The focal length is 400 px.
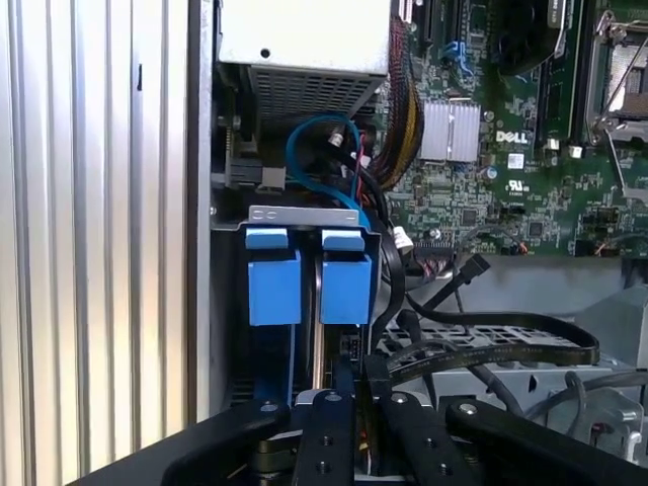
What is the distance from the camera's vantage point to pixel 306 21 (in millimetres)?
143

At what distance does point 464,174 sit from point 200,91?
227 mm

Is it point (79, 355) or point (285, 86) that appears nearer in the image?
point (285, 86)

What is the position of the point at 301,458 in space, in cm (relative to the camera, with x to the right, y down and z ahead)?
(-0.5, 4.5, 8.5)

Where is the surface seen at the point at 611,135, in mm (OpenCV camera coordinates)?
(224, -88, 309)

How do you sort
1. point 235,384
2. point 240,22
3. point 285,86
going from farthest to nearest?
point 235,384 > point 285,86 > point 240,22

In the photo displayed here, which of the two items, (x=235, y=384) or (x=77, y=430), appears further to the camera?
(x=77, y=430)

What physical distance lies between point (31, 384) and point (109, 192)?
15.7 centimetres

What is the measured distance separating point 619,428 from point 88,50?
0.40 metres

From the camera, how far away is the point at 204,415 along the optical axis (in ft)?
0.49

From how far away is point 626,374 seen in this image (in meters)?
0.21

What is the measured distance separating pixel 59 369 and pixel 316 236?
25.8 centimetres

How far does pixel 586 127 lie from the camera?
1.030 feet

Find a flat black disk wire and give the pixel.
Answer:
(505, 353)

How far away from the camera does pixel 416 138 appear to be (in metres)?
0.23

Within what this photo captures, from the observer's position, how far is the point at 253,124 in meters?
0.19

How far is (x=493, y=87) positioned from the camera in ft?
0.99

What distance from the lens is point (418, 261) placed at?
308mm
